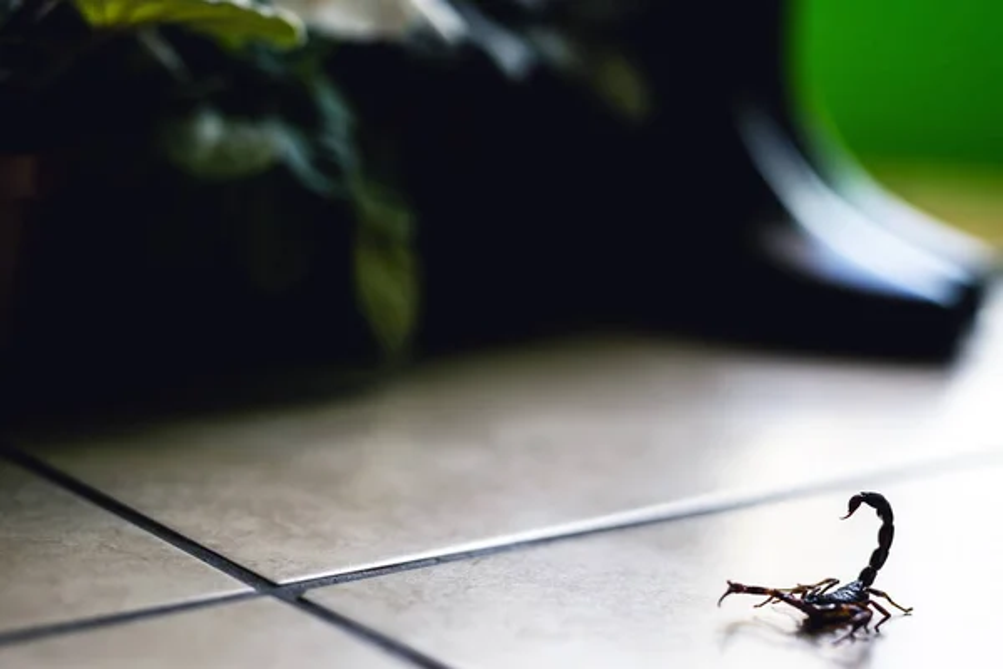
Does the gap between the lens and the surface at 973,502 exceed 0.4 m? Answer: Yep
Does the gap between the lens and the green leaf @ 386,268 exceed 0.74 m? Answer: Yep
Does the gap between the lens and the surface at 336,163 exceed 2 m? Answer: Nope
Does the gap between the lens and the surface at 276,559 exceed 2 m? Answer: Nope
Does the gap between the lens and the surface at 285,489 exceed 2 m? Answer: Nope
For the log: distance between the green leaf @ 386,268 and the surface at 336,163? Roughly is fine. Answer: About 0.06 m
